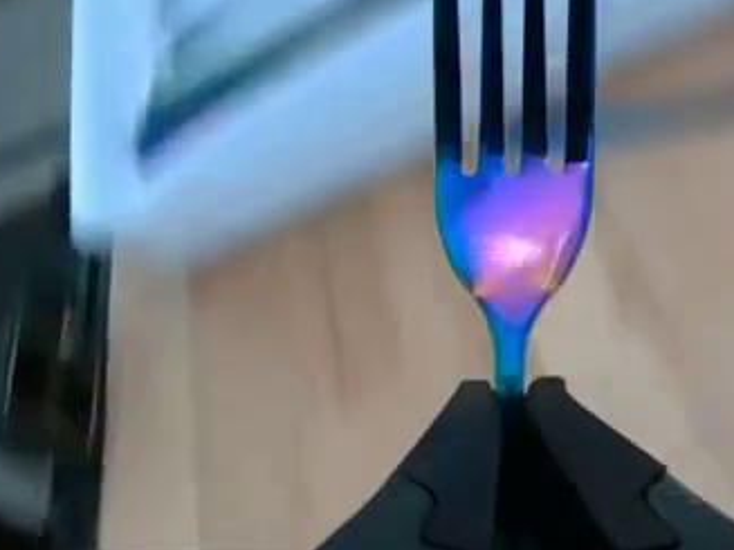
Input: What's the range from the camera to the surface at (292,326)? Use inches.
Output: around 12.4 in
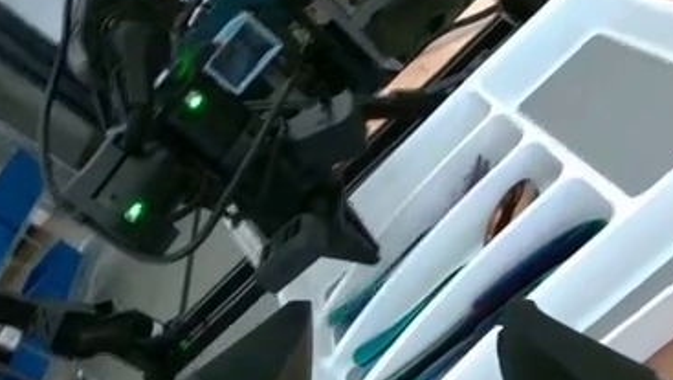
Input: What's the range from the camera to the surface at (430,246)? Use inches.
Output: around 18.0 in
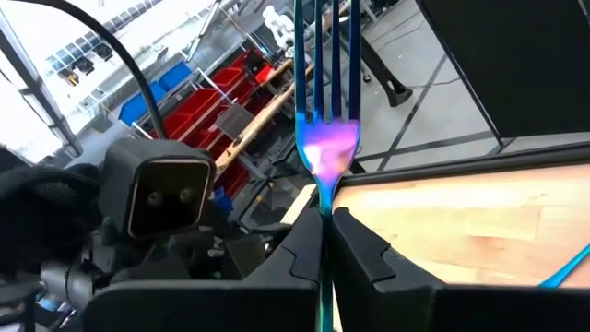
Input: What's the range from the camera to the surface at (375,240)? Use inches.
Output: around 3.1 in
